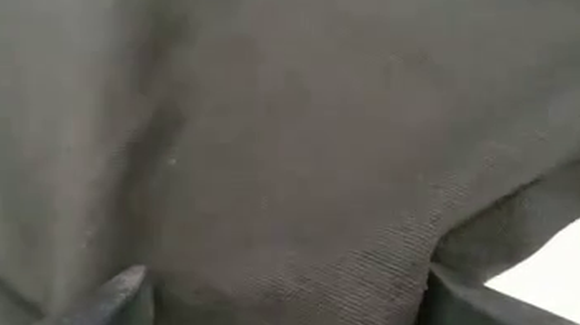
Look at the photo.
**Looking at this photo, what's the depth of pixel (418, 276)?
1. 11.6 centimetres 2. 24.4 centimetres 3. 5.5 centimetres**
1. 11.6 centimetres

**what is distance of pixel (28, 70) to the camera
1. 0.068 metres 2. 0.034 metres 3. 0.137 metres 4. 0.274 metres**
3. 0.137 metres

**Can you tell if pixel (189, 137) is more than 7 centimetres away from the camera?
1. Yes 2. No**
1. Yes

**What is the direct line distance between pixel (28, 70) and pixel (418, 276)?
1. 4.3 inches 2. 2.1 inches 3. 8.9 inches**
1. 4.3 inches

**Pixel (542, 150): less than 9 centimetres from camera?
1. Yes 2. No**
2. No

